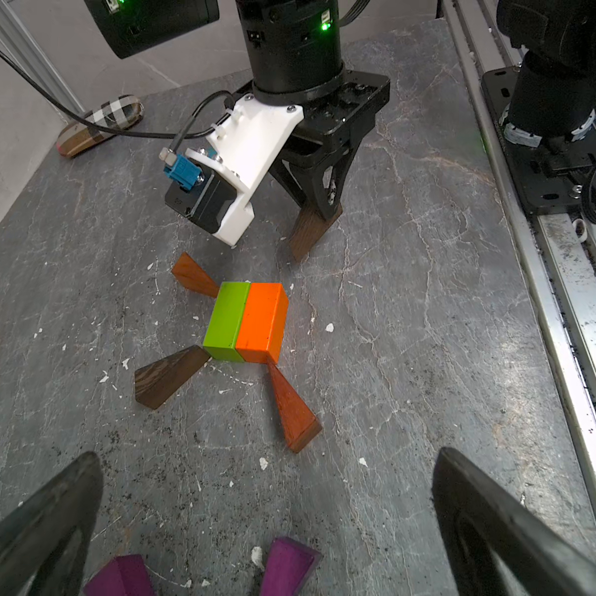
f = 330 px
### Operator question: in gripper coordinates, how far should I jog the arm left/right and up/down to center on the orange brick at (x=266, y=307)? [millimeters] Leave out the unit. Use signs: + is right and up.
(-1, -55)

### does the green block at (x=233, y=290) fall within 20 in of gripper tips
Yes.

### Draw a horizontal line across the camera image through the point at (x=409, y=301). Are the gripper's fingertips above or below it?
Below.

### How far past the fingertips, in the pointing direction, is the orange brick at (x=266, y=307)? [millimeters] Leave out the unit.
180

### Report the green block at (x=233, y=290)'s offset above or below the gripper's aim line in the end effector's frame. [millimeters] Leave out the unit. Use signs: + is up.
-52

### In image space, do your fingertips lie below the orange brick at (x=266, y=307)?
Yes.

